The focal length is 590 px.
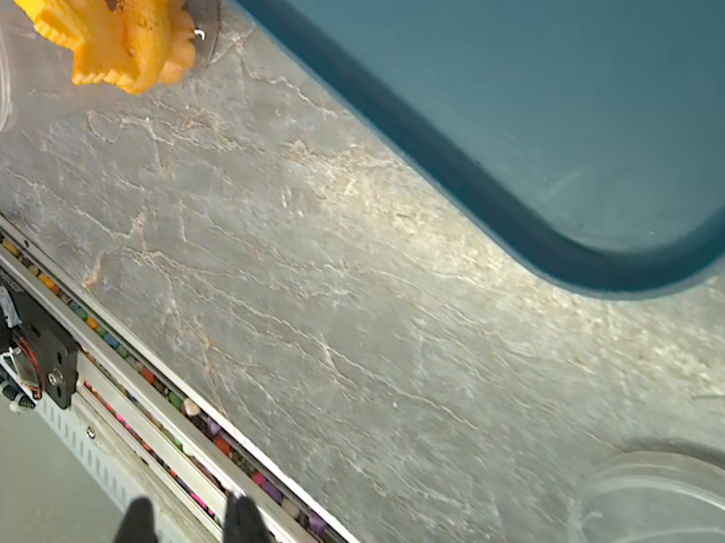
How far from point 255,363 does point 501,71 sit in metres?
0.187

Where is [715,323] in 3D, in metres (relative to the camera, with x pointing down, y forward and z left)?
(0.012, 0.212, -0.096)

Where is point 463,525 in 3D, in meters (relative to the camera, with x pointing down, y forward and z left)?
(0.099, 0.288, -0.037)

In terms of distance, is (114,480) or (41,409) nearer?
(114,480)

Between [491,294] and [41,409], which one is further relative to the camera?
[41,409]

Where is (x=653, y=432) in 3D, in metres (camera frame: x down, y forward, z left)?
(0.046, 0.234, -0.087)

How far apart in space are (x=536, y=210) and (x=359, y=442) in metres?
0.138

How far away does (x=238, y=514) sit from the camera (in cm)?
9.5

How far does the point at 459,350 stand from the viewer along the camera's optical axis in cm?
25.7

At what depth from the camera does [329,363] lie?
295 millimetres

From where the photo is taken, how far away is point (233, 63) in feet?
0.857

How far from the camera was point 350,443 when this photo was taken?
306mm

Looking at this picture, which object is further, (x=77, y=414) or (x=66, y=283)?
(x=77, y=414)

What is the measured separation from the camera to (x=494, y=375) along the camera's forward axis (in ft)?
0.832

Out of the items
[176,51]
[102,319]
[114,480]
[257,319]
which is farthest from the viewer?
[114,480]

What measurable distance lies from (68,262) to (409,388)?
261 millimetres

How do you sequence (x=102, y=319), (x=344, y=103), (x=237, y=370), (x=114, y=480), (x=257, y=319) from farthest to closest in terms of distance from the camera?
(x=114, y=480), (x=102, y=319), (x=237, y=370), (x=257, y=319), (x=344, y=103)

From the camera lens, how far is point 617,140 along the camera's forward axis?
20.2 cm

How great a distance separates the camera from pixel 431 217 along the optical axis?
0.242 m

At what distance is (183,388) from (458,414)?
0.181 m

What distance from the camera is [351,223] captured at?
26.0cm

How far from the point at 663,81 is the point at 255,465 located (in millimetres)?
295

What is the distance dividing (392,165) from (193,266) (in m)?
0.138
